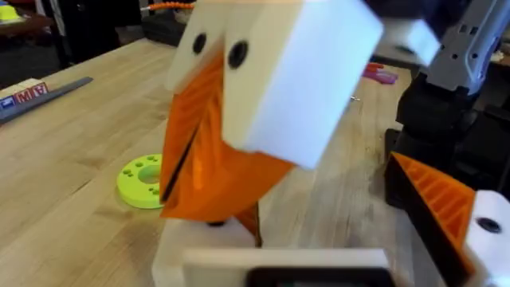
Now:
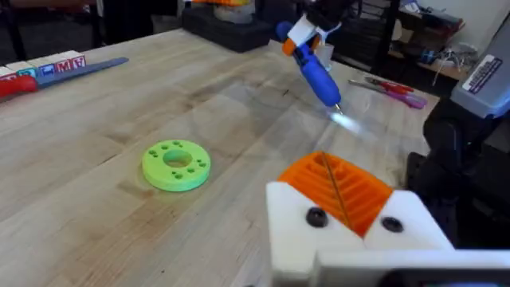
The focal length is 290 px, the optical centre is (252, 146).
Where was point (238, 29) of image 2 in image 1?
hidden
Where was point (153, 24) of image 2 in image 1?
[118, 36]
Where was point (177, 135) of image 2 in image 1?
[151, 150]
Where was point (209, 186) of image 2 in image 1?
hidden
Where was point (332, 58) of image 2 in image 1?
hidden
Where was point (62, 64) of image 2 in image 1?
[22, 94]
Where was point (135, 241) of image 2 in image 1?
[119, 267]
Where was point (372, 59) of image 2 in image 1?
hidden
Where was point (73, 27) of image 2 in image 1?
[37, 51]
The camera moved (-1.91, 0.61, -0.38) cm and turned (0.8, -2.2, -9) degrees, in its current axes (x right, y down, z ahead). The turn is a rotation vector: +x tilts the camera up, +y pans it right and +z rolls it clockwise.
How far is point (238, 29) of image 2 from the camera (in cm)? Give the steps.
In image 1: hidden, so can't triangulate
Depth ≈ 78.5 cm
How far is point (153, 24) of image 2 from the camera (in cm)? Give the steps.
In image 1: (118, 36)
Lens distortion: small
With the camera's turn undone = (118, 36) rotated by (-0.8, 2.2, 9) degrees = (150, 24)
Shift in x = 150 − 153 = -3 px, too small to triangulate
Depth ≈ 243.5 cm
